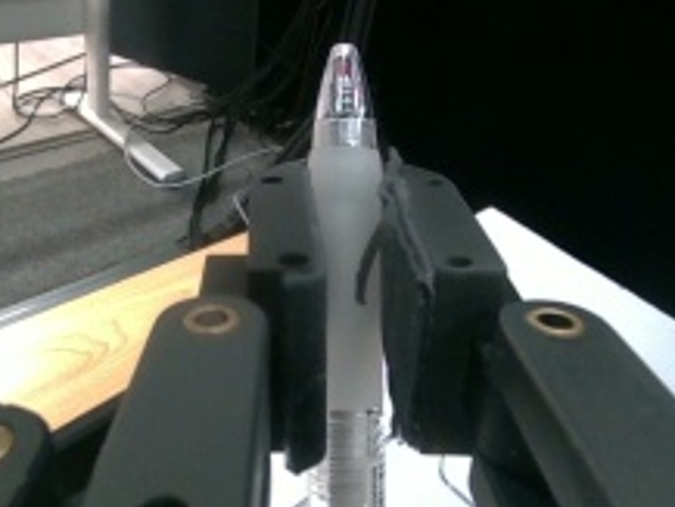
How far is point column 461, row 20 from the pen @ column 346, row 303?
132.7 cm

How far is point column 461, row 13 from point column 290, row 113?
62.7 cm

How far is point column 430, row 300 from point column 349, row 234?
2.2 cm

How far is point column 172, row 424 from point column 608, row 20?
122.1 cm

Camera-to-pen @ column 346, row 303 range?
10.1 cm

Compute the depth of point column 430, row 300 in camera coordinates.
8.2 cm

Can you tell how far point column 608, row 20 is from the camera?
112.8 cm

